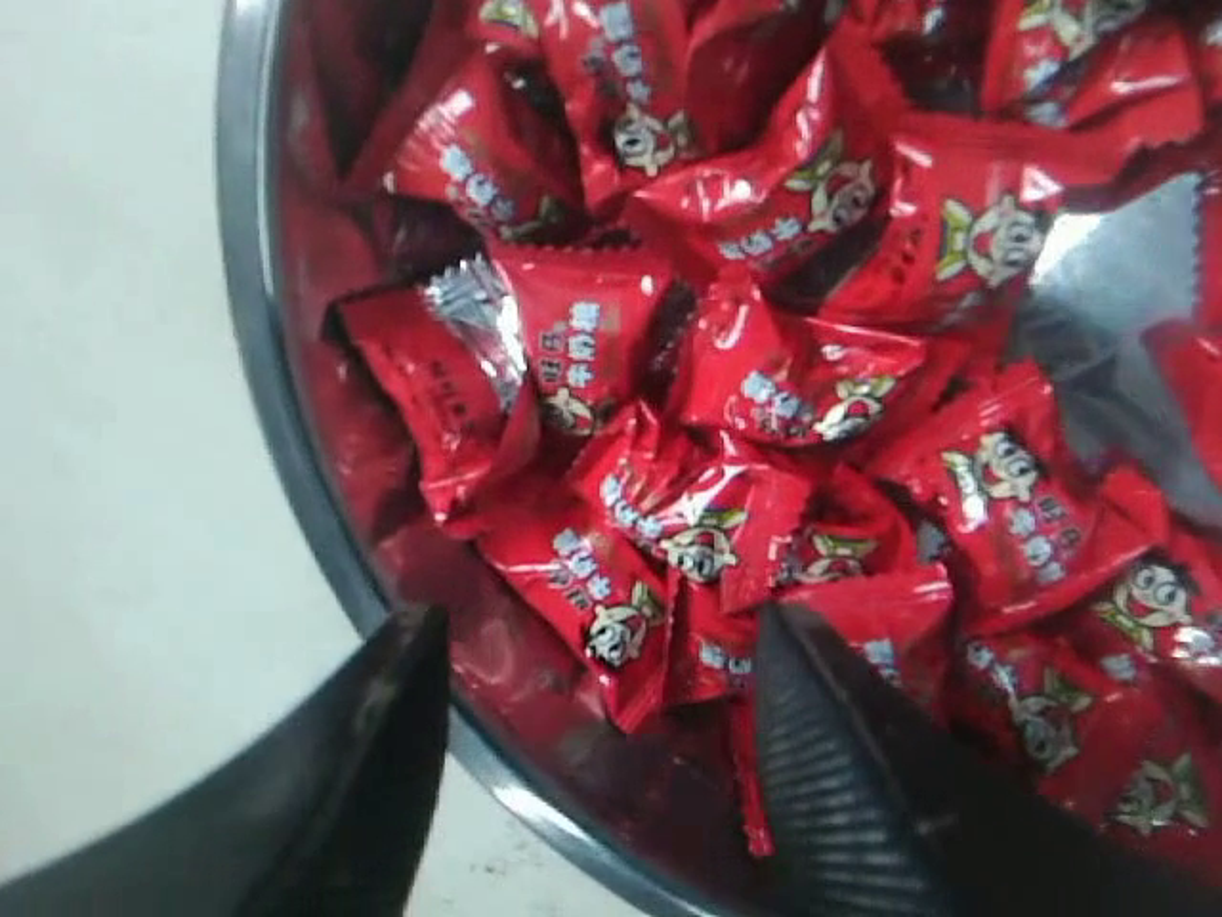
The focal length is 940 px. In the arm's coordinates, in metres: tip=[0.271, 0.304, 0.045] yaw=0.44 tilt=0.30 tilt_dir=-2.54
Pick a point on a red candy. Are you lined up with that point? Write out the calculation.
Red candy: pixel (579, 574)
Spot straight below the gripper: (661, 546)
Offset right in the picture ≈ -0.015 m
Offset up in the picture ≈ -0.012 m
Picture right, in the arm's axes = (cos(yaw), sin(yaw)) = (cos(0.44), sin(0.44)) = (0.905, 0.426)
Picture up, in the arm's axes = (-sin(yaw), cos(yaw)) = (-0.426, 0.905)
Move = offset right * picture right + offset up * picture up = -0.015 * (0.905, 0.426) + (-0.012) * (-0.426, 0.905) = (-0.008, -0.017) m
Goal = tip + move = (0.271, 0.304) + (-0.008, -0.017) = (0.263, 0.287) m
Distance to move = sqrt((-0.008)^2 + (-0.017)^2) = 0.019 m
Lined up (within 0.02 m)? 0.019 < 0.02, so yes
